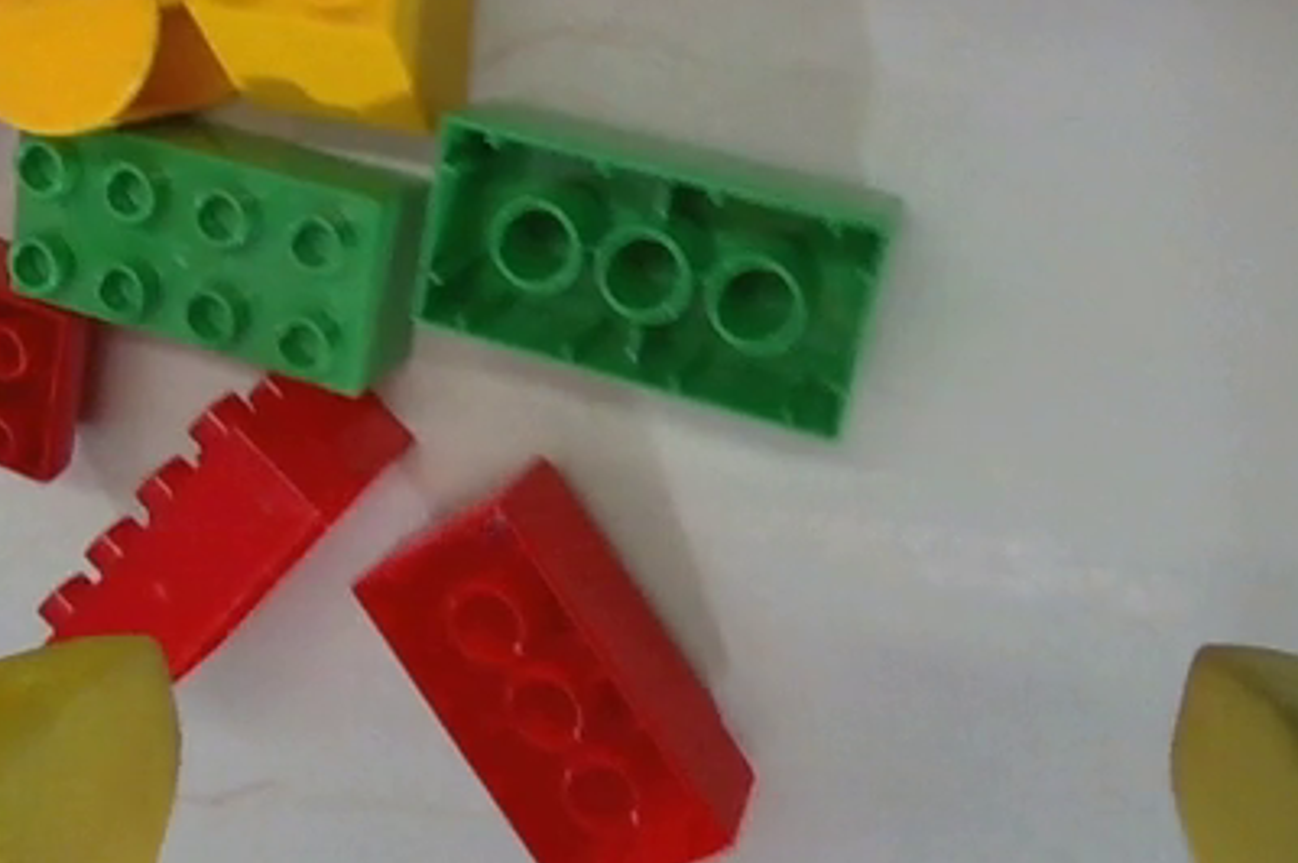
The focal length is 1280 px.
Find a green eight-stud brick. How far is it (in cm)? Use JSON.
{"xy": [212, 254], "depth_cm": 19.5}
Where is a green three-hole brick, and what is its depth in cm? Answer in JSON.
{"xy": [657, 264], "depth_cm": 18.0}
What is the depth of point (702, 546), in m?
0.205
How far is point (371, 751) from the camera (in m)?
0.232
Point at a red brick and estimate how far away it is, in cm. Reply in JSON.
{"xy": [553, 682], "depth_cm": 19.4}
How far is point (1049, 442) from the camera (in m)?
0.187
